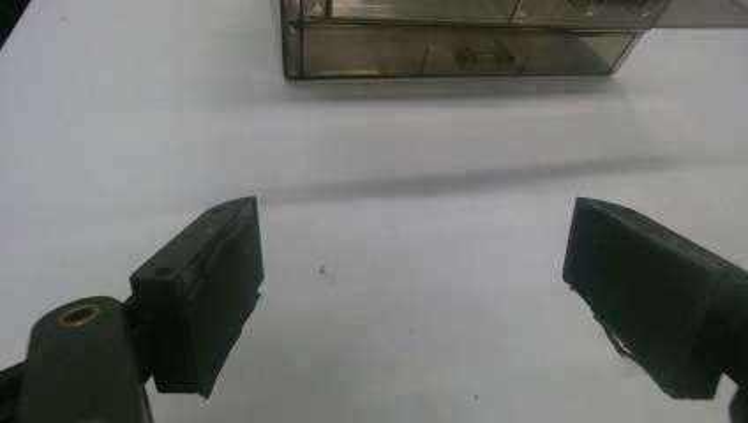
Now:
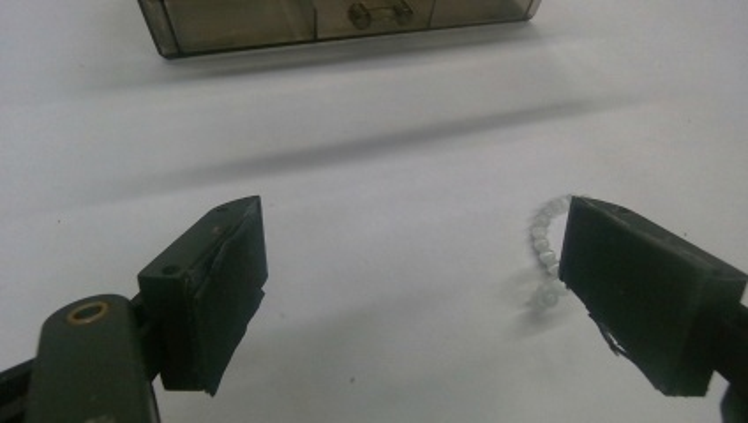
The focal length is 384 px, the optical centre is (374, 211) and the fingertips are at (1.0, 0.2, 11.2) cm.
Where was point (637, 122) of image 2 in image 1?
[721, 182]
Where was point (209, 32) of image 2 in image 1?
[331, 60]
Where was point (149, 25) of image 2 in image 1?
[283, 49]
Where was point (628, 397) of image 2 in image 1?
out of view
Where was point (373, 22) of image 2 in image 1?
[478, 64]
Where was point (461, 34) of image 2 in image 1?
[549, 82]
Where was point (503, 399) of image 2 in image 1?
out of view
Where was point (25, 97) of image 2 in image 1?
[169, 104]
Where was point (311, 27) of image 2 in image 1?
[419, 63]
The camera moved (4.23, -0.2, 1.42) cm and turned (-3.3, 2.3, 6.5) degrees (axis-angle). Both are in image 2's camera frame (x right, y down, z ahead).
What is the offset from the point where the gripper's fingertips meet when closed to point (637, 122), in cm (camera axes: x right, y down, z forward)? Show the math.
In image 1: (721, 182)
Lens distortion: small
Corrected for the turn = (721, 182) rotated by (3.3, -2.3, -6.5) degrees = (690, 124)
Disparity in x = 690 − 637 = 53 px
Pixels from centre = 690 − 374 = 316 px
Depth = (focal length × move right − pixels from centre × move ahead) / disparity = (384 × 4.23 − 316 × 1.42) / 53 = (1624.32 − 448.72) / 53 = 1175.6 / 53 = 22.2 cm
Right of the camera ≈ 15.4 cm
Down from the camera ≈ -5.2 cm
Offset = (right, down, depth) − fingertips = (15.4, -5.2, 22.2) − (1.0, 0.2, 11.2) = (14.4, -5.4, 11.0) cm
Between the fingers? no
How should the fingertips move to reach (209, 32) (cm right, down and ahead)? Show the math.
In image 1: (331, 60)
Lens distortion: small
Corrected for the turn = (331, 60) rotated by (3.3, -2.3, -6.5) degrees = (295, 40)
Disparity in x = 295 − 209 = 86 px
Pixels from centre = 295 − 374 = -79 px
Depth = (focal length × move right − pixels from centre × move ahead) / disparity = (384 × 4.23 − (-79) × 1.42) / 86 = (1624.32 − (-112.18)) / 86 = 1736.5 / 86 = 20.2 cm
Right of the camera = (x − centre x) × depth / focal length = (209 − 374) × 20.2 / 384 = -8.7 cm
Down from the camera = (y − centre y) × depth / focal length = (32 − 211) × 20.2 / 384 = -9.4 cm
Offset = (right, down, depth) − fingertips = (-8.7, -9.4, 20.2) − (1.0, 0.2, 11.2) = (-9.7, -9.6, 9.0) cm
Between the fingers? no
